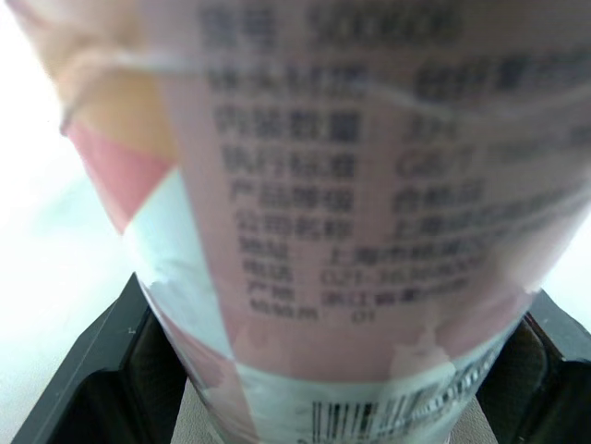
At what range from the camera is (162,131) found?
41 millimetres

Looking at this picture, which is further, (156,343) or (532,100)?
(156,343)

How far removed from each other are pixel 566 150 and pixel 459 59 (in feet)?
0.06

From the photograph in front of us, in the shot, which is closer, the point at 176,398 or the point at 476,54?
the point at 476,54

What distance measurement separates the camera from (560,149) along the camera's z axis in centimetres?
4.1

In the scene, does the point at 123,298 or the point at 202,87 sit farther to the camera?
the point at 123,298

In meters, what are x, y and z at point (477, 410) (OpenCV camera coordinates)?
(0.045, 0.047, 0.084)

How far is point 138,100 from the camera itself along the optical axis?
0.04 metres

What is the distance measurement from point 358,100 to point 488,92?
0.043 ft

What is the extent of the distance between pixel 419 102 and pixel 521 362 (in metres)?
0.05

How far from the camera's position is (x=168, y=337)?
0.212 feet

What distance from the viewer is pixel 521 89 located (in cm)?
3.6

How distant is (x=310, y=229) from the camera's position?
43 millimetres

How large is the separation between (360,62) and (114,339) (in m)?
0.06

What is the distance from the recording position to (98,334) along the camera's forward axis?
0.203 feet

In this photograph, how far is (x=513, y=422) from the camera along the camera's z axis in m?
0.07

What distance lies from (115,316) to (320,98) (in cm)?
5.4

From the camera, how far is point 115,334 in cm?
6.1

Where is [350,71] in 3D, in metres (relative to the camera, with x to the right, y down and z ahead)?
(0.006, -0.014, 0.035)

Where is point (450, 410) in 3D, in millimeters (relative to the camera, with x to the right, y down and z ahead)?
(28, 34, 62)
